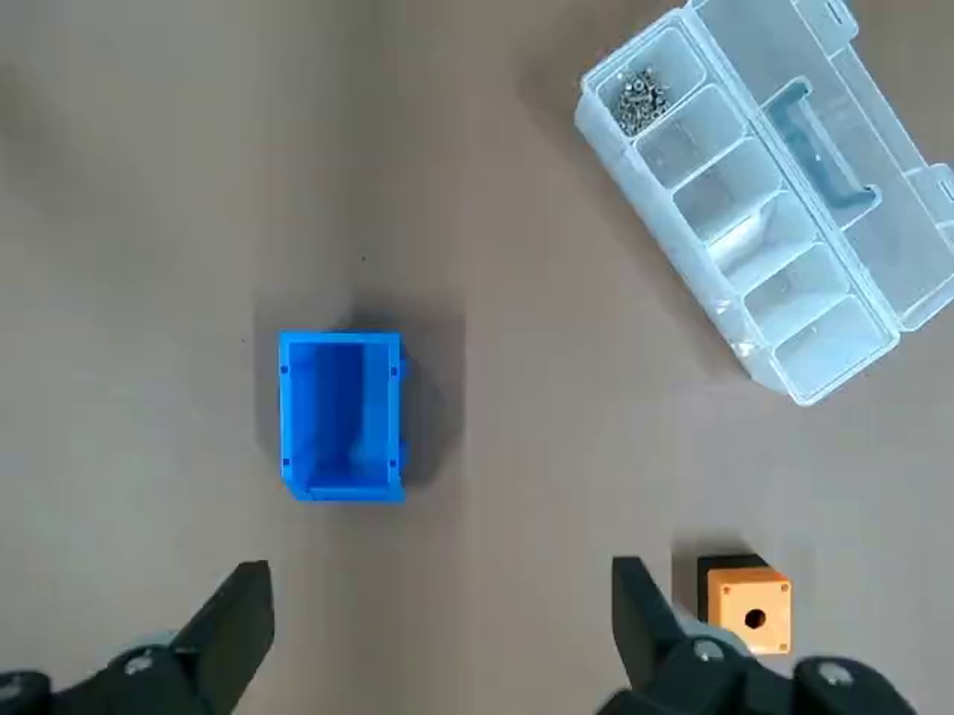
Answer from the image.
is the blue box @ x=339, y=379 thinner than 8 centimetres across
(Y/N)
N.

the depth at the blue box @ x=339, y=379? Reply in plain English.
It's roughly 61 centimetres from the lens.

